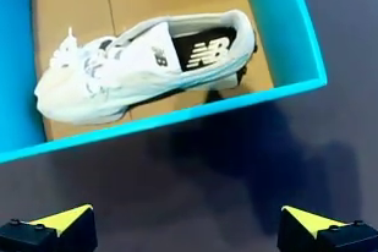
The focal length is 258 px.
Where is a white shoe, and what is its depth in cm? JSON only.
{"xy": [142, 67], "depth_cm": 25.4}
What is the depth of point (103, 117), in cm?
31.5
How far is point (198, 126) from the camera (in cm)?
36.3
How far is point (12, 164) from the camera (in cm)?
36.2
